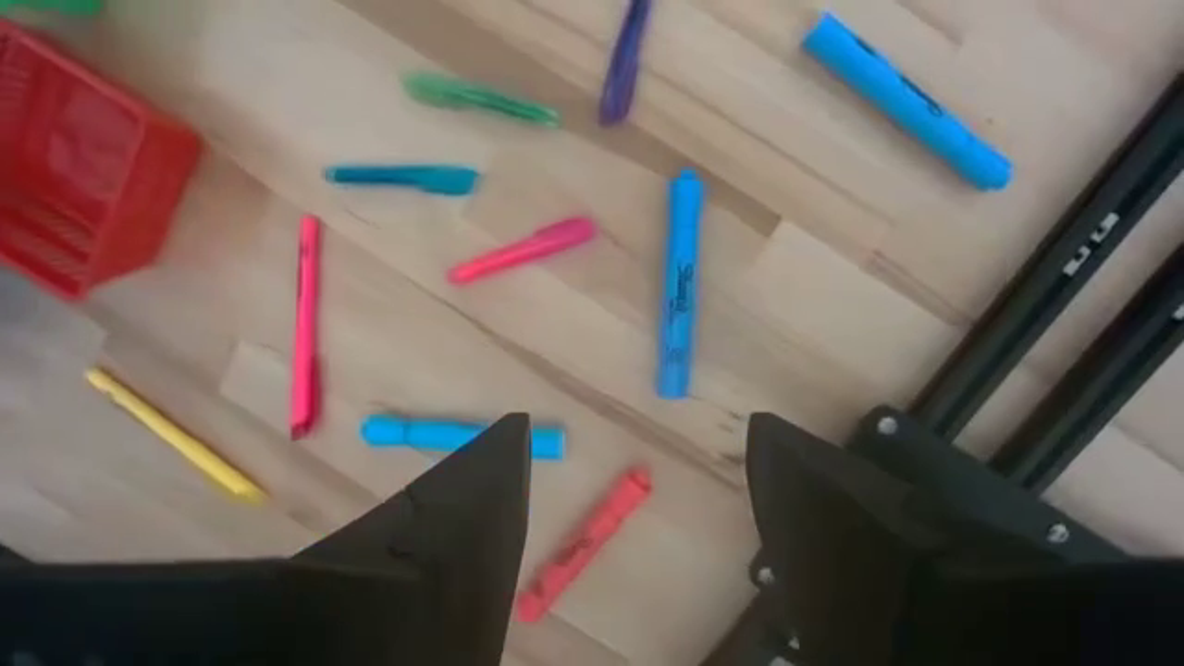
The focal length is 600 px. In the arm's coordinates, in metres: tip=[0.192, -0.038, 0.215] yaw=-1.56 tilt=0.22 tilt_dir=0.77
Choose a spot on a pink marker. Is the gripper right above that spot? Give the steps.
Pink marker: at (522, 250)
Going straight down, the gripper lands at: (668, 291)
Error right in the picture ≈ -0.081 m
Error up in the picture ≈ 0.020 m
Picture right, in the arm's axes = (cos(yaw), sin(yaw)) = (cos(-1.56), sin(-1.56)) = (0.011, -1.000)
Picture up, in the arm's axes = (-sin(yaw), cos(yaw)) = (1.000, 0.011)
Move = error right × picture right + error up × picture up = -0.081 × (0.011, -1.000) + 0.020 × (1.000, 0.011) = (0.019, 0.081) m
Goal = tip + move = (0.192, -0.038) + (0.019, 0.081) = (0.211, 0.043) m
Length of the move = √(0.019² + 0.081²) = 0.083 m
Lined up (within 0.02 m)? 0.083 ≥ 0.02, so no
